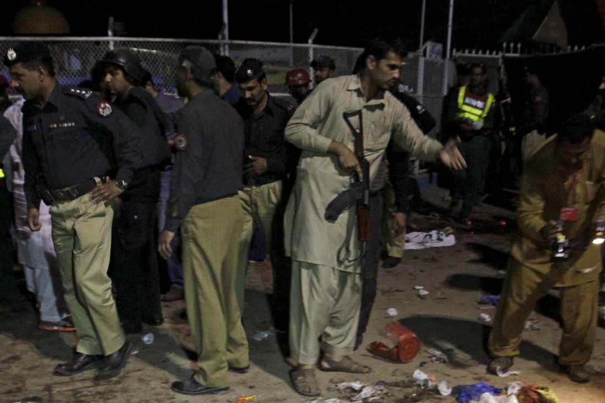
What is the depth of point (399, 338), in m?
4.969
